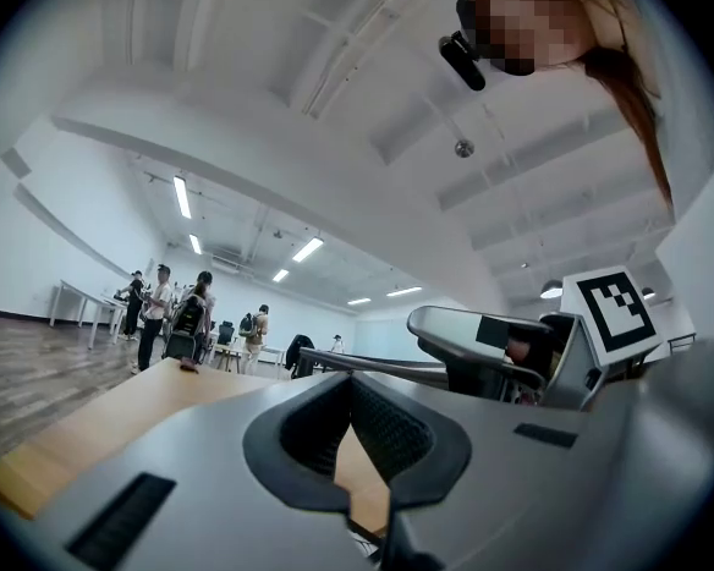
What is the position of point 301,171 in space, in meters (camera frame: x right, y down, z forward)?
(-0.556, -1.155, 1.642)

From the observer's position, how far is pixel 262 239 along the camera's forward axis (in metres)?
4.657

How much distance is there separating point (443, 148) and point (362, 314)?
562.6cm

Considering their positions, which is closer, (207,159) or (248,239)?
(207,159)

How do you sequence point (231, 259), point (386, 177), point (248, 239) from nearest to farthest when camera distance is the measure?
point (386, 177) → point (248, 239) → point (231, 259)

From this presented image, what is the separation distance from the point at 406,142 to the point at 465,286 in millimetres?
2924

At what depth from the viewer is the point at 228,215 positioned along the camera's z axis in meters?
3.754

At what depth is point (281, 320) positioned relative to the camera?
6160 mm

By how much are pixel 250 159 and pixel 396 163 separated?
2135 millimetres

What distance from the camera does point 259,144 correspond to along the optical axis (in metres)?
1.394

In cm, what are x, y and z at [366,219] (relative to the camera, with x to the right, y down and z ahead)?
(11.0, -77.3, 208.4)

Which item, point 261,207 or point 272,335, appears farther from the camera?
point 272,335

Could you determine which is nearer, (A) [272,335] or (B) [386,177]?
(B) [386,177]

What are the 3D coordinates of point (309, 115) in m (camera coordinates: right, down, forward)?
(-0.563, -2.112, 1.751)

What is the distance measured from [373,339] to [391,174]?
16.983ft

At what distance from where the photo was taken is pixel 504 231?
355.3 centimetres

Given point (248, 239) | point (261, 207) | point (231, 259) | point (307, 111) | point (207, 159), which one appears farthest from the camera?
point (231, 259)

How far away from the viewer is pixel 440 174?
2.671 meters

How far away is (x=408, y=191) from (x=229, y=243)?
535.8 centimetres

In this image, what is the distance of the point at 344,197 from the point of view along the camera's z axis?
6.326ft

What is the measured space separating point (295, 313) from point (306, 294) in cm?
82.1

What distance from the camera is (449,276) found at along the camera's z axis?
3.175m

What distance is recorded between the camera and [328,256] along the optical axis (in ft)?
17.030
